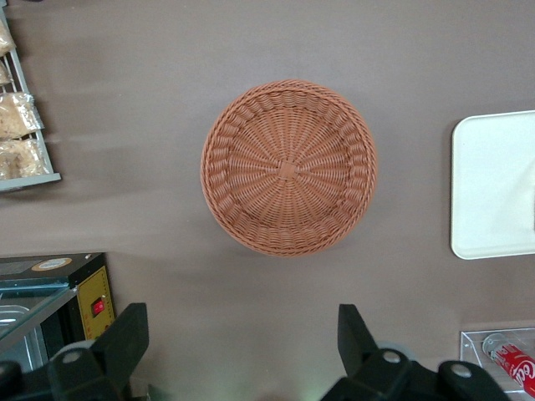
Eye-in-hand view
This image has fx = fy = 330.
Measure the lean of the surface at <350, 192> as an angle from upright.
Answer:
38°
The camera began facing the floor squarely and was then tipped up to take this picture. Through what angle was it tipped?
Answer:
11°
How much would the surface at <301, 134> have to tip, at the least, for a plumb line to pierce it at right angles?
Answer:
1°
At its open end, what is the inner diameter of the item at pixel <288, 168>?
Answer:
10.8 inches
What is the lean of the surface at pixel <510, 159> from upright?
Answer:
90°
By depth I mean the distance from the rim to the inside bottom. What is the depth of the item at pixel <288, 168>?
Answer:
1.9 inches
